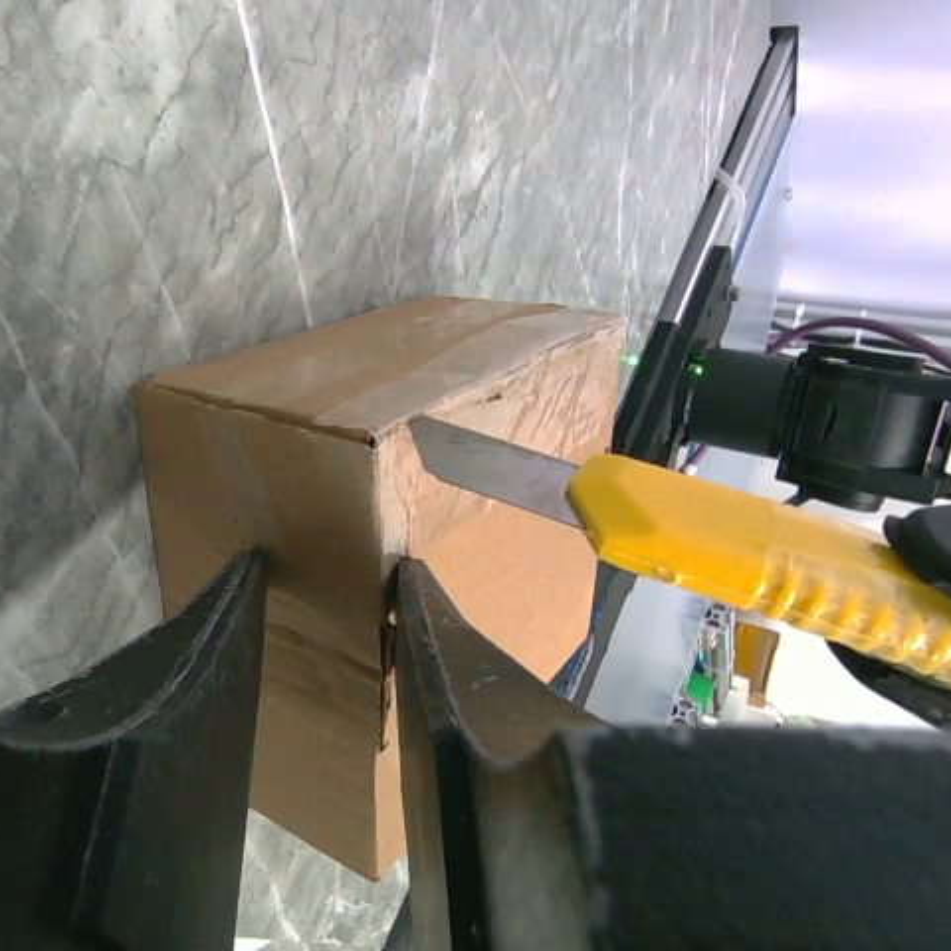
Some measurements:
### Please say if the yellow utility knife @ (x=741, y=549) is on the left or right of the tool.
Right, that's it.

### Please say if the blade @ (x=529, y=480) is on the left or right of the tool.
Right, that's it.

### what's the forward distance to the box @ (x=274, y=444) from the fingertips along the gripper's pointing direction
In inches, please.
The box @ (x=274, y=444): 0.4 in.

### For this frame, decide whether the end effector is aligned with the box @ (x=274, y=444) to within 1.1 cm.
No.

